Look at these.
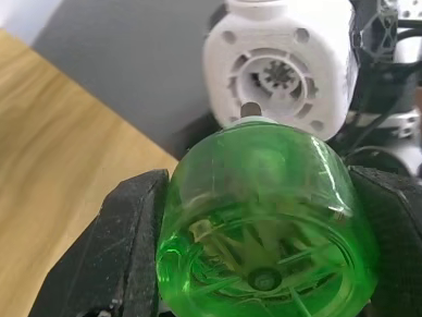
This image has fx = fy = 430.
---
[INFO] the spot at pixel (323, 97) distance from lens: 0.146m
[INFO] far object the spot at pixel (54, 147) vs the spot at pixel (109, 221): the spot at pixel (54, 147)
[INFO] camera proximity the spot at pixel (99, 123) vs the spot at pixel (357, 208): the spot at pixel (357, 208)
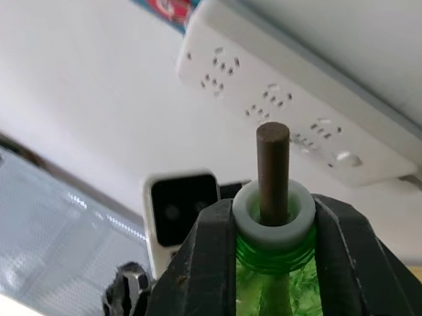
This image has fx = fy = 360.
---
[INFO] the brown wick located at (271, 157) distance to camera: 0.079m
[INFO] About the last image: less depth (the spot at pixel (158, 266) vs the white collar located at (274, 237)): the white collar located at (274, 237)
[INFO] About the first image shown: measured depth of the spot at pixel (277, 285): 0.089m
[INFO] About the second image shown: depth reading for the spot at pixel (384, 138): 0.235m
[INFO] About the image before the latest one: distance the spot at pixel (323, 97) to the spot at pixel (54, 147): 0.369m
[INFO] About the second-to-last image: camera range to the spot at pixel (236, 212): 0.081m
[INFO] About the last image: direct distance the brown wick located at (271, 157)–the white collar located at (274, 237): 0.019m
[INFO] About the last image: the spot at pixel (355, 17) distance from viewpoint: 0.212m
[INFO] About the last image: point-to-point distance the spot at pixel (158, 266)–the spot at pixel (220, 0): 0.171m
